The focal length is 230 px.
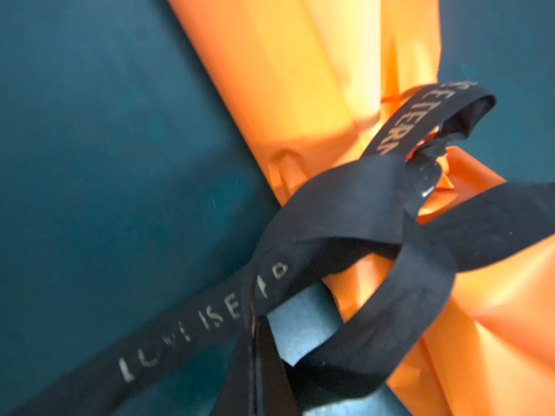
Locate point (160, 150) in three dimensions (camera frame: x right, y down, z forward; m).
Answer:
(-0.067, -0.031, 0.126)

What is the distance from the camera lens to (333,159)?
0.112 meters

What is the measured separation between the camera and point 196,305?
0.367ft

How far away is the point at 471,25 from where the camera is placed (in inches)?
7.94

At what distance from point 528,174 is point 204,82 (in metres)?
0.230

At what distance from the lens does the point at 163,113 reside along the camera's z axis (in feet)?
0.427

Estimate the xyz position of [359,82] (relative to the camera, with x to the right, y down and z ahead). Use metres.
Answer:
(0.037, -0.054, 0.110)

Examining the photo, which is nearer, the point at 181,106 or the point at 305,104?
the point at 305,104

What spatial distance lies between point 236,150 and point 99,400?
131 millimetres

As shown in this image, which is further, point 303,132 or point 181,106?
point 181,106

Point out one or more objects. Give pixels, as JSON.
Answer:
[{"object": "ribbon", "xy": [338, 224]}]

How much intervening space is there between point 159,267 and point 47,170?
0.077m

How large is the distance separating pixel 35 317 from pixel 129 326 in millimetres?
42

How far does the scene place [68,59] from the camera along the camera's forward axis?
0.402 feet

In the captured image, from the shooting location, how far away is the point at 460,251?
3.77 inches

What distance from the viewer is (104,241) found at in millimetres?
111

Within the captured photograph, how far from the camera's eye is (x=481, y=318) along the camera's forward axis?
0.302 feet
